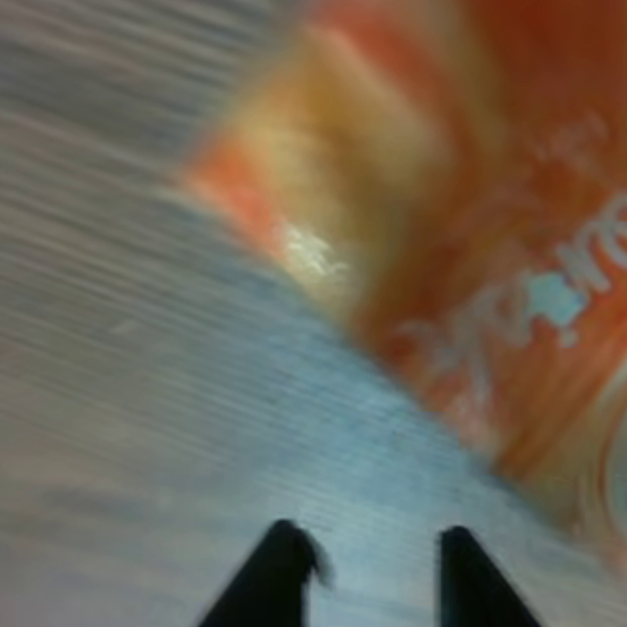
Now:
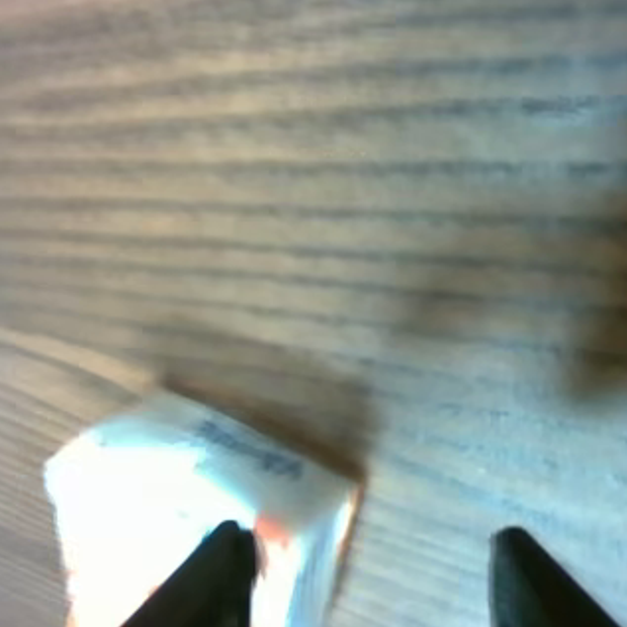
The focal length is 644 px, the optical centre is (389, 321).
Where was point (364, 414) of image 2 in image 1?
out of view
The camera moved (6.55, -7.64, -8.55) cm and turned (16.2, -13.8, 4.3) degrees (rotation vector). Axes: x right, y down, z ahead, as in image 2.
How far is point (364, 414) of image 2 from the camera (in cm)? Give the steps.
Match in image 1: out of view, so can't triangulate
Estimated depth: about 12.9 cm
